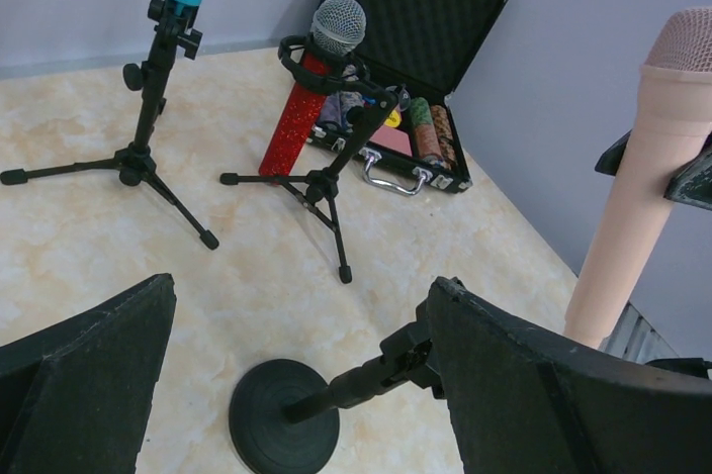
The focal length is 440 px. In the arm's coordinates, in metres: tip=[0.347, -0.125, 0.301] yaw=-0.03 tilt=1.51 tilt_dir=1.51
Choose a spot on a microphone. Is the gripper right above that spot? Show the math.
Microphone: pixel (678, 90)
Going straight down, the gripper lands at: (161, 444)
Offset right in the image ~ 0.191 m
Offset up in the image ~ 0.126 m
Image right, in the arm's axes = (cos(yaw), sin(yaw)) = (cos(-0.03), sin(-0.03)) = (1.000, -0.030)
Image up, in the arm's axes = (-sin(yaw), cos(yaw)) = (0.030, 1.000)
Move = offset right * image right + offset up * image up = 0.191 * (1.000, -0.030) + 0.126 * (0.030, 1.000) = (0.195, 0.120) m
Goal = tip + move = (0.347, -0.125) + (0.195, 0.120) = (0.542, -0.005) m
Length of the move = sqrt(0.195**2 + 0.120**2) = 0.229 m
Lined up (within 0.02 m)? 0.229 >= 0.02, so no
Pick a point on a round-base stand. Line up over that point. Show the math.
Round-base stand: pixel (281, 448)
Going straight down, the gripper lands at: (161, 444)
Offset right in the image ~ 0.103 m
Offset up in the image ~ 0.003 m
Image right, in the arm's axes = (cos(yaw), sin(yaw)) = (cos(-0.03), sin(-0.03)) = (1.000, -0.030)
Image up, in the arm's axes = (-sin(yaw), cos(yaw)) = (0.030, 1.000)
Move = offset right * image right + offset up * image up = 0.103 * (1.000, -0.030) + 0.003 * (0.030, 1.000) = (0.103, 0.000) m
Goal = tip + move = (0.347, -0.125) + (0.103, 0.000) = (0.450, -0.125) m
Length of the move = sqrt(0.103**2 + 0.000**2) = 0.103 m
Already lined up (within 0.02 m)? 0.103 >= 0.02, so no
